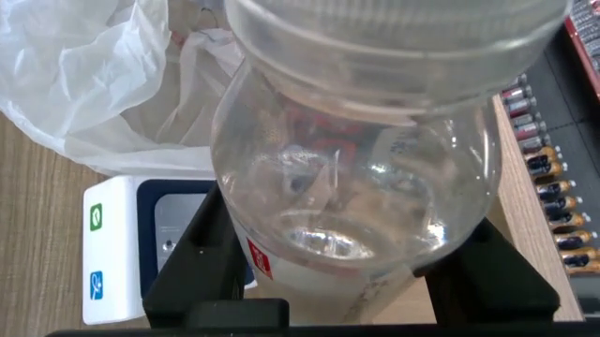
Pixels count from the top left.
- Pixel <496, 283> nearer to the lens than pixel <573, 155>? (yes/no)
- Yes
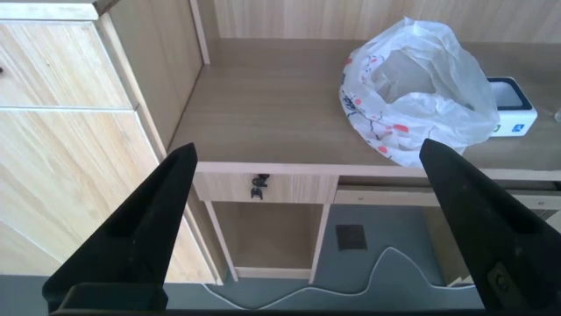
- Pixel <141, 216> nearer to the lens than pixel <299, 69>? (yes/no)
- Yes
